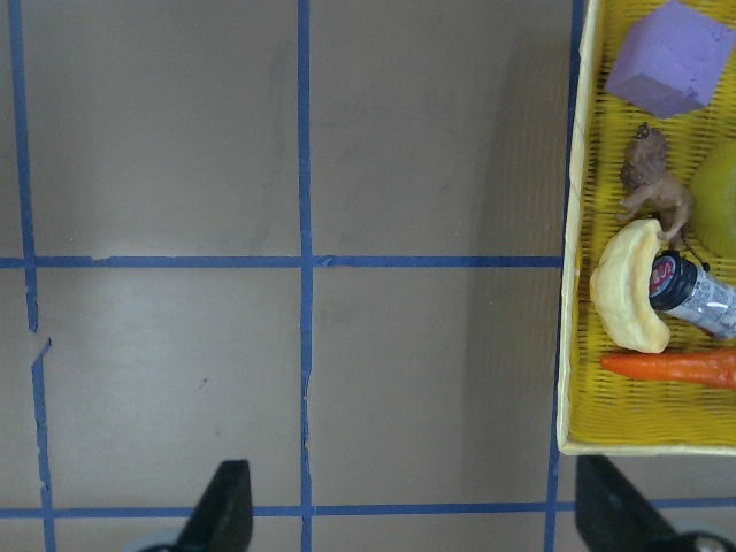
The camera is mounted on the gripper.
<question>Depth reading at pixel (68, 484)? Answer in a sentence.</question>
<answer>Pixel (68, 484) sits 0.495 m from the camera.</answer>
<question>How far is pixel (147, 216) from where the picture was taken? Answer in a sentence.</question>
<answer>The z-distance from the camera to pixel (147, 216) is 0.466 m.</answer>
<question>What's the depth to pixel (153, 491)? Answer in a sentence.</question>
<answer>Pixel (153, 491) has a depth from the camera of 0.498 m.</answer>
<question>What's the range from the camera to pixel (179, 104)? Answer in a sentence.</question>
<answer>The estimated depth of pixel (179, 104) from the camera is 0.454 m.</answer>
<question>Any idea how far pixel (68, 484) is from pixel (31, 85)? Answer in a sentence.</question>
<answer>Pixel (68, 484) and pixel (31, 85) are 0.358 m apart.</answer>
